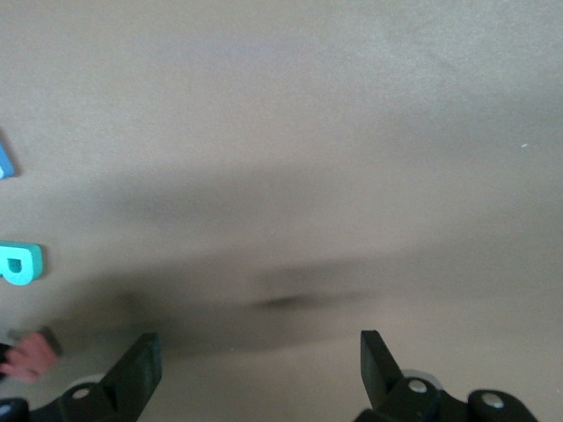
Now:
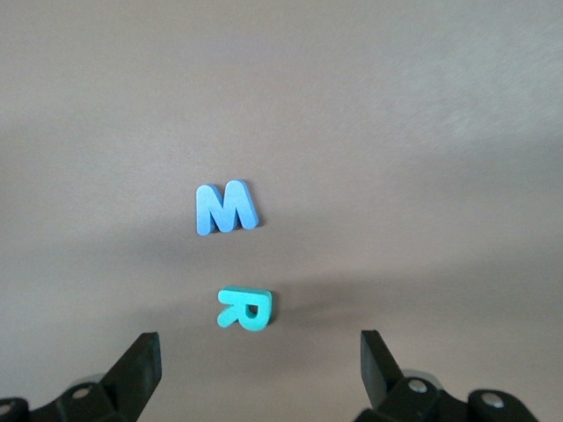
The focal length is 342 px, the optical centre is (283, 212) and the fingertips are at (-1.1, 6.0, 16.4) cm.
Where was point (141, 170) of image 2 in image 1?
out of view
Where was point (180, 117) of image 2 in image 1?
out of view
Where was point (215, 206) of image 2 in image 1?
out of view
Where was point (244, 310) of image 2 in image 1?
[7, 265]
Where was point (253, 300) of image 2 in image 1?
[15, 254]
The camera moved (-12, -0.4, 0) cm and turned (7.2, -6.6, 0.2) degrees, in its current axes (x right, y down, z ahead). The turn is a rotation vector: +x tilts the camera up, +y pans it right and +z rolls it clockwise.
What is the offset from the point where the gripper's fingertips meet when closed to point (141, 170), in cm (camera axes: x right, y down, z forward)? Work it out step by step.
Same point in image 1: out of view, so can't triangulate
Estimated depth ≈ 22.5 cm
Right of the camera = (x − centre x) × depth ÷ focal length = (141 − 283) × 22.5 ÷ 342 = -9.3 cm
Down from the camera = (y − centre y) × depth ÷ focal length = (170 − 212) × 22.5 ÷ 342 = -2.8 cm
Offset = (right, down, depth) − fingertips = (-9.3, -2.8, 22.5) − (-1.1, 6.0, 16.4) = (-8.2, -8.8, 6.1) cm
Would the fingertips close on that exact spot? no
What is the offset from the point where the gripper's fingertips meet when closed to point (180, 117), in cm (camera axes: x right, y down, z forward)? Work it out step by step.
Same point in image 1: out of view, so can't triangulate
Estimated depth ≈ 21.6 cm
Right of the camera = (x − centre x) × depth ÷ focal length = (180 − 283) × 21.6 ÷ 342 = -6.5 cm
Down from the camera = (y − centre y) × depth ÷ focal length = (117 − 212) × 21.6 ÷ 342 = -6.0 cm
Offset = (right, down, depth) − fingertips = (-6.5, -6.0, 21.6) − (-1.1, 6.0, 16.4) = (-5.4, -12.0, 5.2) cm
Would the fingertips close on that exact spot? no
